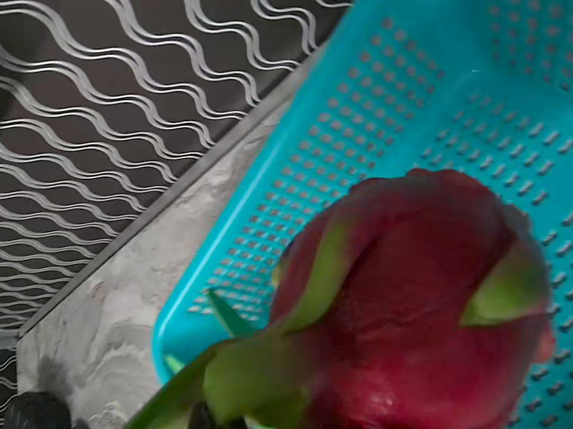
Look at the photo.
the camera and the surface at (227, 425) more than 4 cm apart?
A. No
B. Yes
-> B
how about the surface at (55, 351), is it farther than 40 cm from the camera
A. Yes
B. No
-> A
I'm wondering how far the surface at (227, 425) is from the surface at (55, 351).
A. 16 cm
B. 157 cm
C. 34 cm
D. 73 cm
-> D
